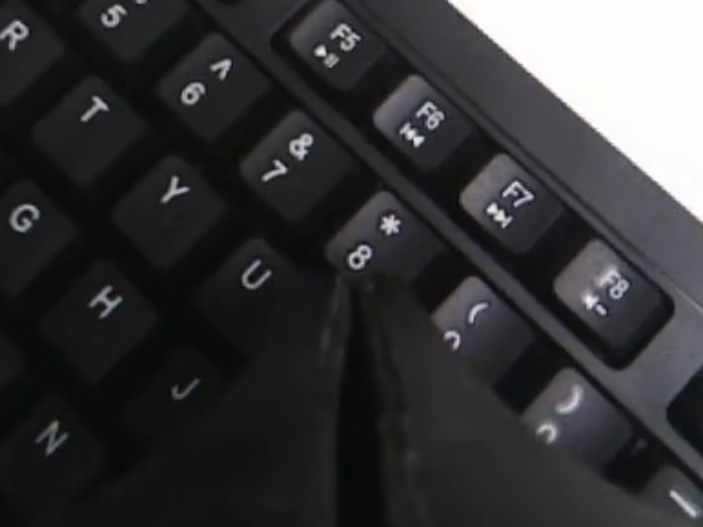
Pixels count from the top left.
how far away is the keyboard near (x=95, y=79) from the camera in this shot ~14.8 centimeters
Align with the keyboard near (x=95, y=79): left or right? left
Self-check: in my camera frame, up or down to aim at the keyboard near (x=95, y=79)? up
